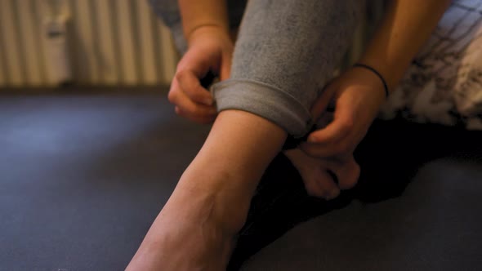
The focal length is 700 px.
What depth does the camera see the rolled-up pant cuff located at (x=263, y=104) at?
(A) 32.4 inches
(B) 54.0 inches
(A) 32.4 inches

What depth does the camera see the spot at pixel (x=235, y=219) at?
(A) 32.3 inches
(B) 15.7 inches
(A) 32.3 inches

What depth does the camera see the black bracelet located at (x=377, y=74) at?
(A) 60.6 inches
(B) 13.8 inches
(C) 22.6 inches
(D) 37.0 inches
(D) 37.0 inches

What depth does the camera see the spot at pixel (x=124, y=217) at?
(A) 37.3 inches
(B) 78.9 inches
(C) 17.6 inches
(A) 37.3 inches

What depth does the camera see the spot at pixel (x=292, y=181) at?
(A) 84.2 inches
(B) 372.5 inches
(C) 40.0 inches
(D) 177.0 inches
(C) 40.0 inches

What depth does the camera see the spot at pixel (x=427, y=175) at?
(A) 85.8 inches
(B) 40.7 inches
(B) 40.7 inches

